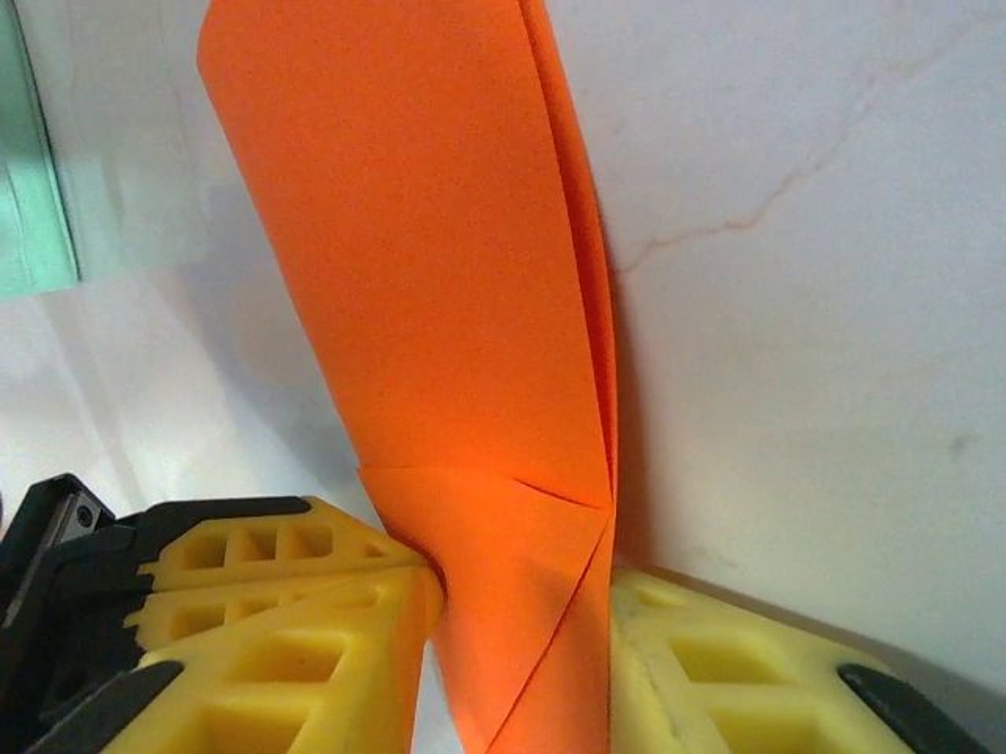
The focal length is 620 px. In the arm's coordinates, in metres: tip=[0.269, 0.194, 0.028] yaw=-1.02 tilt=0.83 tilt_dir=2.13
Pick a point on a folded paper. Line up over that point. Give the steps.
Folded paper: pixel (440, 283)
Where the gripper would land: (574, 551)
Error right in the image ≈ -0.034 m
Error up in the image ≈ 0.038 m
Image right, in the arm's axes = (cos(yaw), sin(yaw)) = (cos(-1.02), sin(-1.02)) = (0.523, -0.852)
Image up, in the arm's axes = (-sin(yaw), cos(yaw)) = (0.852, 0.523)
Move = error right × image right + error up × image up = -0.034 × (0.523, -0.852) + 0.038 × (0.852, 0.523) = (0.015, 0.049) m
Goal = tip + move = (0.269, 0.194) + (0.015, 0.049) = (0.284, 0.243) m
Distance to move = √(0.015² + 0.049²) = 0.051 m
Lined up already (within 0.02 m)? 0.051 ≥ 0.02, so no
